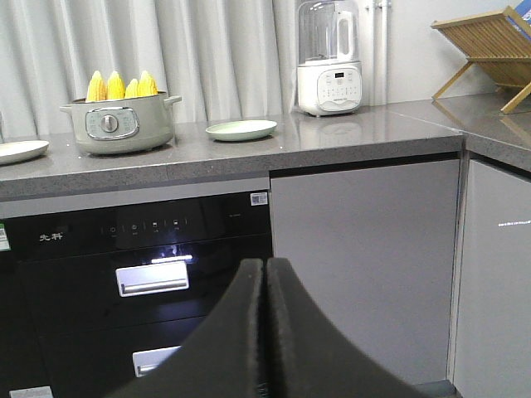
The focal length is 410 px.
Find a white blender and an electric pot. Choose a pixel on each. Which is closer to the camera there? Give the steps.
White blender: pixel (328, 70), depth ≈ 132.2 cm
Electric pot: pixel (129, 124), depth ≈ 98.5 cm
Compare the depths: 98.5 < 132.2
Closer to the camera: electric pot
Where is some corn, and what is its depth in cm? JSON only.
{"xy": [96, 93], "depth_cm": 109.3}
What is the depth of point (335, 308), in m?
1.094
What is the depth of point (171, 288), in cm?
102.7
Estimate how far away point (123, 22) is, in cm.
141.7
